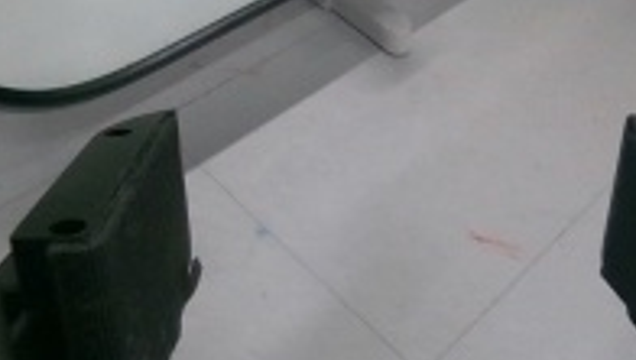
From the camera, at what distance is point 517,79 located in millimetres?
212

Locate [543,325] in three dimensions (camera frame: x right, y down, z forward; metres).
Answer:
(0.053, 0.034, 0.161)

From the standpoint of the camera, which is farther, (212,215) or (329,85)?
(329,85)

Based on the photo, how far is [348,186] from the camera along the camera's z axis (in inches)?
7.03

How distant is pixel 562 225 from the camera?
18.0cm

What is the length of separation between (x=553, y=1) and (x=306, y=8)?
8.6cm

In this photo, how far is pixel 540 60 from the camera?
8.64 inches

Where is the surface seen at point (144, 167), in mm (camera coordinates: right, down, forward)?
(-23, -2, 95)

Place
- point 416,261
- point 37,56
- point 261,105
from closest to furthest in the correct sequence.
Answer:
1. point 37,56
2. point 416,261
3. point 261,105

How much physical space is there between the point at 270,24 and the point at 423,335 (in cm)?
10.6

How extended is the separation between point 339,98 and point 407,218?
0.140ft

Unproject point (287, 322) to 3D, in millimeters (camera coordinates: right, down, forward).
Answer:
(-7, 31, 153)

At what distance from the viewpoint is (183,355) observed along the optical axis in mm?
146

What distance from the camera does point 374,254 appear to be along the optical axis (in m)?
0.17

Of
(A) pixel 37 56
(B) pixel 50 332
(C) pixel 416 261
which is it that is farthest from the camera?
(C) pixel 416 261

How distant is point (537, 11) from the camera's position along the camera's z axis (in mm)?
234

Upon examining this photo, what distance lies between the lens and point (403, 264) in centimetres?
16.6

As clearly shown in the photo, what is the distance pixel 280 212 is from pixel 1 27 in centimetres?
7.1

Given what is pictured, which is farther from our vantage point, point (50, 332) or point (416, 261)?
point (416, 261)

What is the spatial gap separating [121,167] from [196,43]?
0.244 ft

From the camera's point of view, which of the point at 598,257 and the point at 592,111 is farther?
the point at 592,111

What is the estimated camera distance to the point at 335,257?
165 millimetres

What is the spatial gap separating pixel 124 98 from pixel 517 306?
0.370 feet
